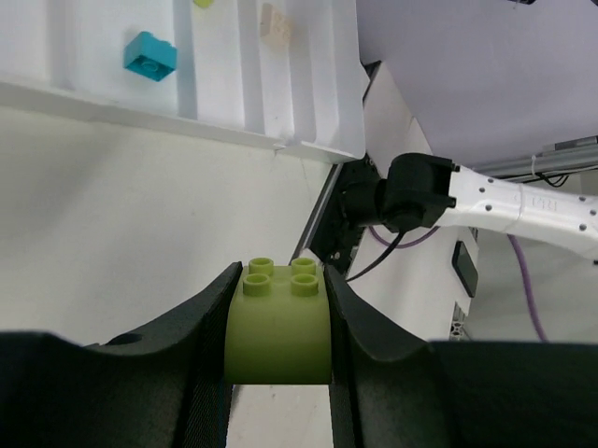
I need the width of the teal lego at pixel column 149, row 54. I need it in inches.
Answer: 1.7 inches
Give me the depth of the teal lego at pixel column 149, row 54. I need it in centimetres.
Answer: 29.0 centimetres
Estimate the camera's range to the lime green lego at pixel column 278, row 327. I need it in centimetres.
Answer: 10.7 centimetres
